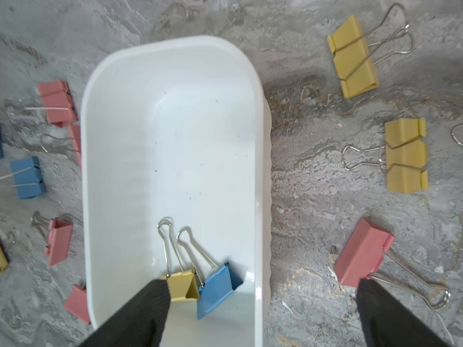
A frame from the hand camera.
Q1. When you look at this picture and think about how far things are from the camera, which would you say is nearer, the blue clip at pixel (223, 282) or the pink clip at pixel (360, 259)?
A1. The pink clip.

Q2. How much does the pink clip at pixel (360, 259) measure along its longest side?
A2. 2.1 in.

